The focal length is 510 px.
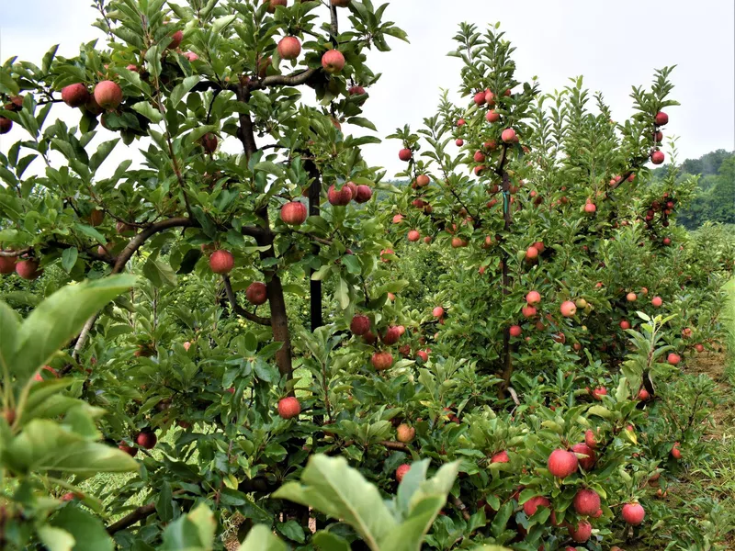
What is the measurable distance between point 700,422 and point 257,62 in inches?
136

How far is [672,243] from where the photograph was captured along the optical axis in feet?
16.0

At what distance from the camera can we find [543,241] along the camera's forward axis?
10.4 feet

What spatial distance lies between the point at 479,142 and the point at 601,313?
6.54 ft

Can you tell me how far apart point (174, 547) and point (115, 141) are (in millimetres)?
1232

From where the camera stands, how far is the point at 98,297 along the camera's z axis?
491 millimetres

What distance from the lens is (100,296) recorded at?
492 mm

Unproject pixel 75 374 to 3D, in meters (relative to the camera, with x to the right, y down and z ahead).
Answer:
(-0.73, 0.25, 1.27)

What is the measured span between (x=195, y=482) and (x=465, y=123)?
3.03 meters

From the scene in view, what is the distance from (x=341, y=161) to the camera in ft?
5.07

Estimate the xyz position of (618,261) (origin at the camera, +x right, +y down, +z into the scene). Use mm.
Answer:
(2048, -116, 4117)

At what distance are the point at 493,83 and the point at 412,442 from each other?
2.35 metres

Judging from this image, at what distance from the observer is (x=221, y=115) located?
1.50m

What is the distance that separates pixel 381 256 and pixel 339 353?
2.02 feet

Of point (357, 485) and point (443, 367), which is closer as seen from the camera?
point (357, 485)

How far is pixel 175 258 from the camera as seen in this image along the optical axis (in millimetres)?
1675

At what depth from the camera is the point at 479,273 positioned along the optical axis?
3488 mm

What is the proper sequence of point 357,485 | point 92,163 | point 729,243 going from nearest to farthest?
point 357,485, point 92,163, point 729,243

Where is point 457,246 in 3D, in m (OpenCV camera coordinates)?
(0.56, -0.18, 3.18)

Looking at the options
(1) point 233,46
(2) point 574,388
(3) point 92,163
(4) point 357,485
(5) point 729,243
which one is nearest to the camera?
(4) point 357,485

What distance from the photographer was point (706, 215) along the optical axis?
3831 centimetres

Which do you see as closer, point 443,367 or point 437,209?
point 443,367

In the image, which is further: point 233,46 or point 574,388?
point 574,388
